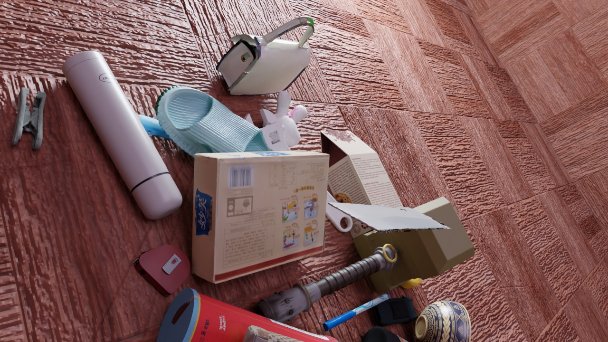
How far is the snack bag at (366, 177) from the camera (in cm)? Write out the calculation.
Opposite edges: (321, 130), (369, 230)
True size parallel to the image plane ≈ 21.2 cm
Size in pixels = √((369 - 321)² + (230 - 130)²) = 111 px
Focal length ≈ 440 px
Depth = focal length · true size / size in pixels = 440 · 21.2 / 111 = 84.0 cm
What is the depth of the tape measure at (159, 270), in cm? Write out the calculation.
Opposite edges: (142, 253), (179, 287)
True size parallel to the image plane ≈ 6.0 cm
Size in pixels = √((179 - 142)² + (287 - 253)²) = 50 px
Depth = focal length · true size / size in pixels = 440 · 6.0 / 50 = 52.8 cm
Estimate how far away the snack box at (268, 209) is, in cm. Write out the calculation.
Opposite edges: (193, 216), (325, 216)
True size parallel to the image plane ≈ 18.1 cm
Size in pixels = 325 - 193 = 132 px
Depth = focal length · true size / size in pixels = 440 · 18.1 / 132 = 60.3 cm
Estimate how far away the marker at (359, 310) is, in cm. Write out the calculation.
Opposite edges: (323, 328), (389, 293)
True size parallel to the image plane ≈ 11.6 cm
Size in pixels = √((389 - 323)² + (328 - 293)²) = 75 px
Depth = focal length · true size / size in pixels = 440 · 11.6 / 75 = 68.1 cm
